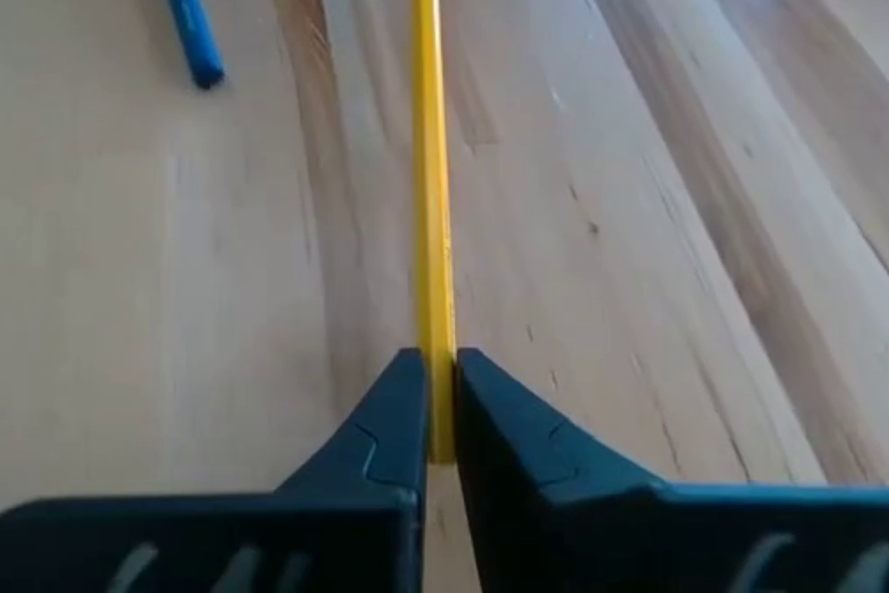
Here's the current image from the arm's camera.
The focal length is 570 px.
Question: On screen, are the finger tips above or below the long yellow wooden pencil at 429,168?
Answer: Below

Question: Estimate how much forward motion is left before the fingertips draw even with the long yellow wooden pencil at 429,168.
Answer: 0.032 m

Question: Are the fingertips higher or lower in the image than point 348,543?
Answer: Higher

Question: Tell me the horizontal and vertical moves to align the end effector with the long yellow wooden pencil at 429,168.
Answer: Left 0.002 m; up 0.034 m

